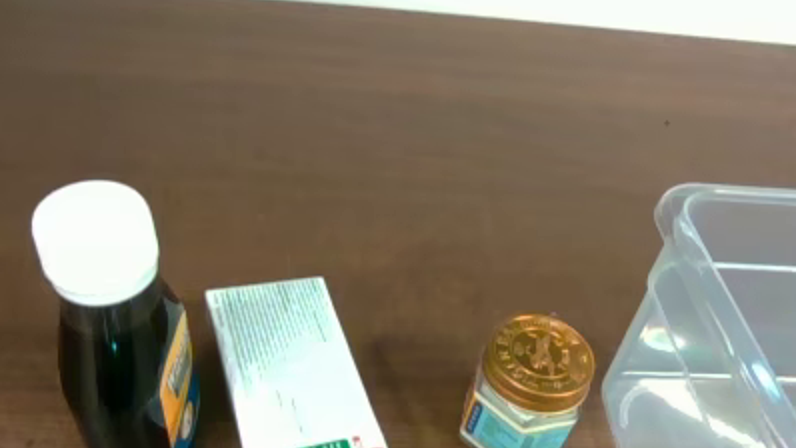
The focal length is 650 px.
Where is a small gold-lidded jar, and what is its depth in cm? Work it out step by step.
Pixel: (533, 379)
Edges: (477, 375), (579, 411)
Size in the image = sqrt((579 - 477)^2 + (411 - 375)^2) = 108 px
Actual size: about 3.8 cm
Depth = focal length * actual size / size in the image = 650 * 3.8 / 108 = 22.9 cm
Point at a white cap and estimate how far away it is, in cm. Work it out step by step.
Pixel: (93, 221)
Edges: (81, 183), (111, 302)
Size in the image = sqrt((111 - 81)^2 + (302 - 183)^2) = 123 px
Actual size: about 3.4 cm
Depth = focal length * actual size / size in the image = 650 * 3.4 / 123 = 18.0 cm
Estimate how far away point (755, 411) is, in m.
0.168
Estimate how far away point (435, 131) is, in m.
0.431
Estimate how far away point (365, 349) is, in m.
0.294
